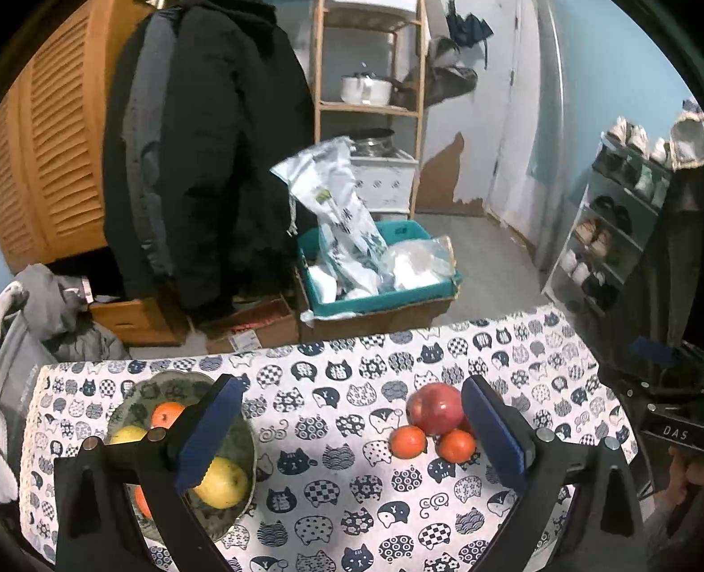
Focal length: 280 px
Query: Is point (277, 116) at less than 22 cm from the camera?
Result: nope
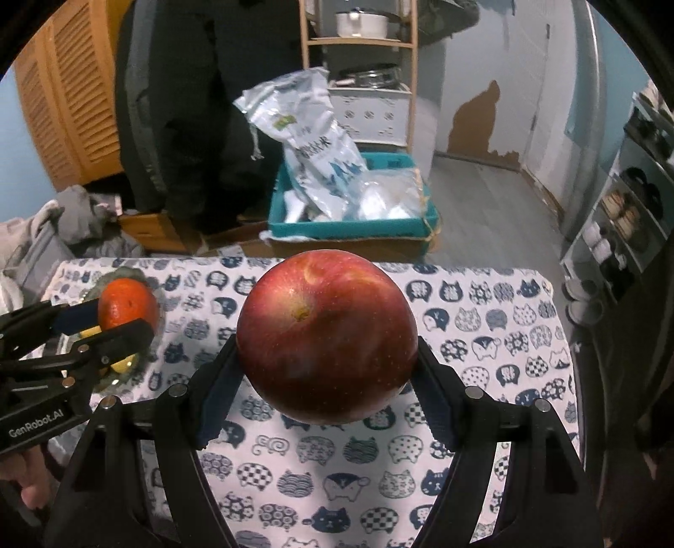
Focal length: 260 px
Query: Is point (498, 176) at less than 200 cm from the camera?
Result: yep
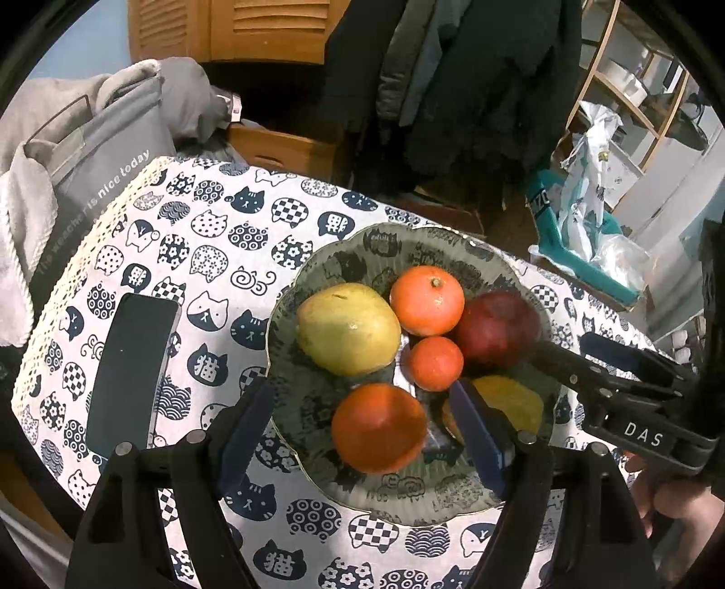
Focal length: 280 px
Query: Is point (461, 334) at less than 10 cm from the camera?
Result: nope
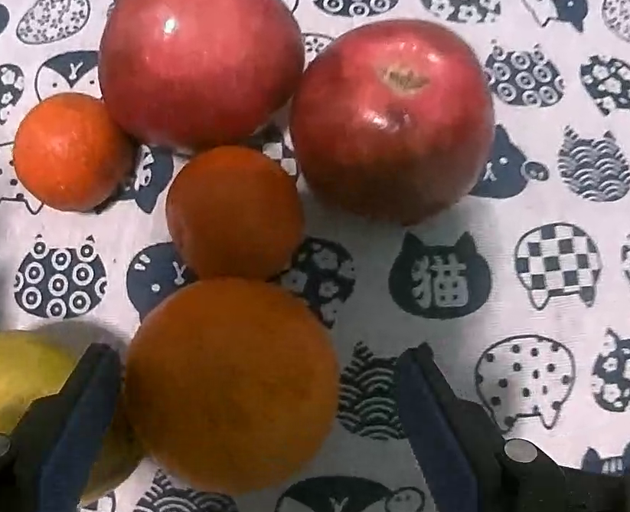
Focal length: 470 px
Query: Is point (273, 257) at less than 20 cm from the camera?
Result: yep
